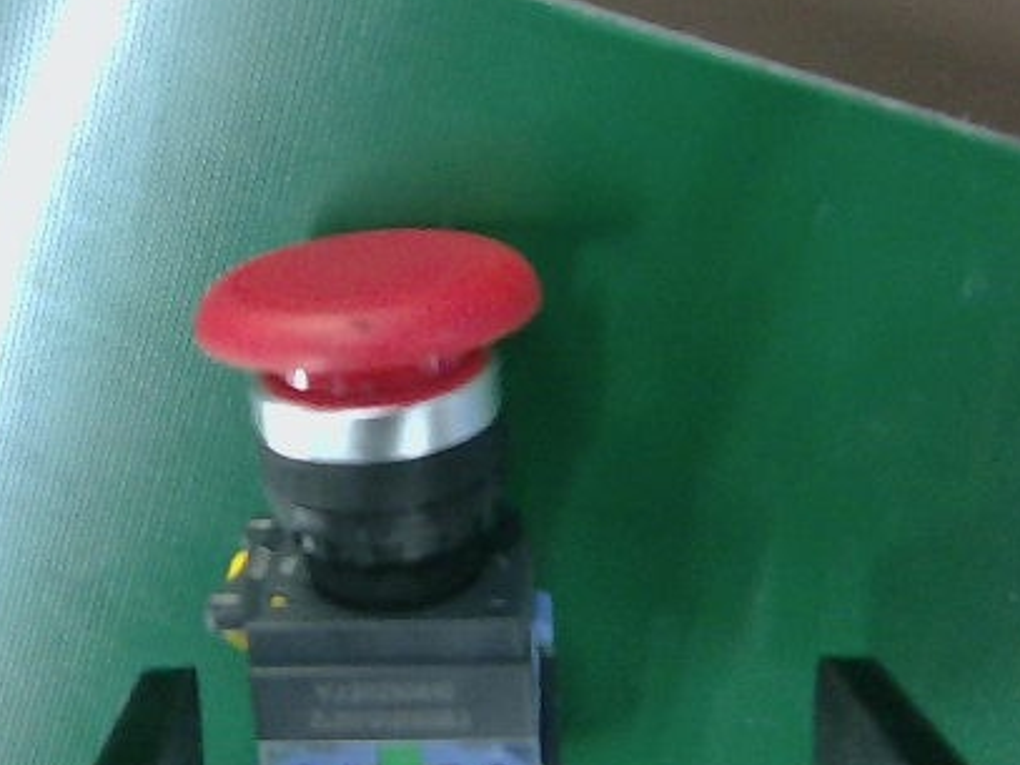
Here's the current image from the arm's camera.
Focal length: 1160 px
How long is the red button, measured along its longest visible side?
3.8 cm
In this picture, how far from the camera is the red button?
12.2 cm
